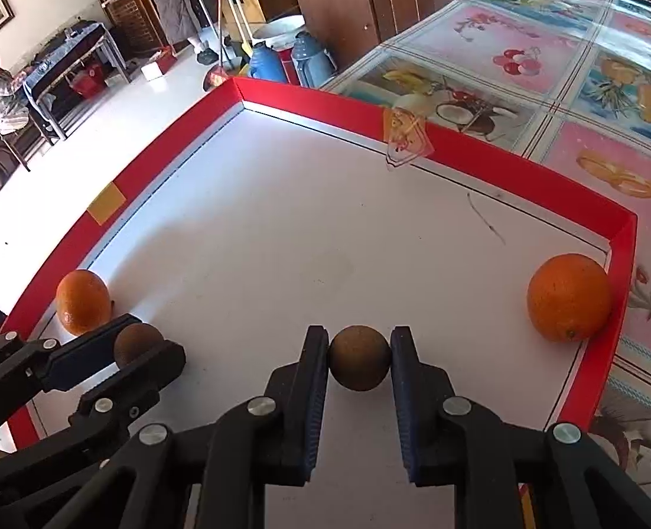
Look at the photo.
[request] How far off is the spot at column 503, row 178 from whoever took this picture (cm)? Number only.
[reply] 15.4
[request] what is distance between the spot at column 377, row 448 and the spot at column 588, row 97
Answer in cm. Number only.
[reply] 26.5
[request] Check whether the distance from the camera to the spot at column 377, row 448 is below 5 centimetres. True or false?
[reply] false
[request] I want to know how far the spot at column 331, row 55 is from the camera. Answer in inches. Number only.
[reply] 58.9
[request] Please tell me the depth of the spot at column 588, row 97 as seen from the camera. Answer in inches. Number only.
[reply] 7.6
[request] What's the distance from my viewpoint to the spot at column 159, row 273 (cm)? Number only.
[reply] 18.6
